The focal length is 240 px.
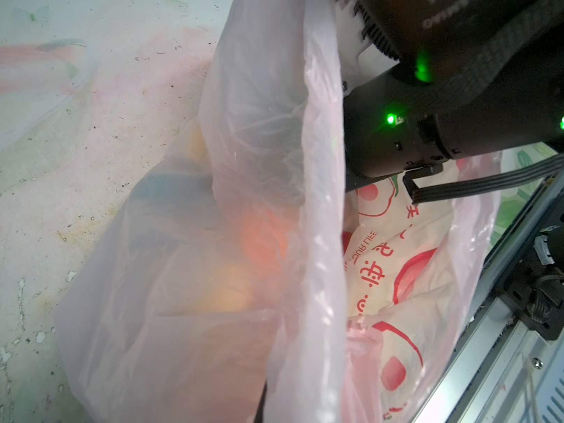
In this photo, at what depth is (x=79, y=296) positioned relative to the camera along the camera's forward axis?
0.680 feet

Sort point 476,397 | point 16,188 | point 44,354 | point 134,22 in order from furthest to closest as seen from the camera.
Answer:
1. point 134,22
2. point 16,188
3. point 476,397
4. point 44,354

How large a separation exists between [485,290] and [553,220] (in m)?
0.150

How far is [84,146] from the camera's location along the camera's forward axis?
269 millimetres

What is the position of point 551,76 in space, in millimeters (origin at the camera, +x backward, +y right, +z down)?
(-74, 80, -37)

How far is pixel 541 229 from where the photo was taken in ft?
0.977

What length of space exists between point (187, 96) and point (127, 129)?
8.2cm

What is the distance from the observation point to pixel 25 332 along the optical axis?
192 millimetres

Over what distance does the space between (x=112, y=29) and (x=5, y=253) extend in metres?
0.301

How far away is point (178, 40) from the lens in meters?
0.358

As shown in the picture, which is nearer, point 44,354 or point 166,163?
point 44,354

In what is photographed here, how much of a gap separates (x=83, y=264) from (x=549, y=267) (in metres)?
0.496

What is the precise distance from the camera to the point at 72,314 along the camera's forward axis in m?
0.201

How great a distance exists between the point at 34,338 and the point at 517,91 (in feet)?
1.091

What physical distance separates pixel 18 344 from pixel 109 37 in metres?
0.356

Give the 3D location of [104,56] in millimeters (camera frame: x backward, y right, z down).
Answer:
(-326, -231, -188)

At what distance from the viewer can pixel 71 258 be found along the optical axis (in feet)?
0.722

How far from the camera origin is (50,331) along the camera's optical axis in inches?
7.65

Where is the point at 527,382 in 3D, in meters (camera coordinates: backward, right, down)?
(-0.226, 0.249, 0.161)

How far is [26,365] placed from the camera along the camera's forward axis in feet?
0.598

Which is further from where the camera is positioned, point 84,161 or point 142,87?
point 142,87

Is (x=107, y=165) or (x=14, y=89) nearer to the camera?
(x=107, y=165)

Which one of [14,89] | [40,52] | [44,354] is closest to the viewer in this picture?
[44,354]
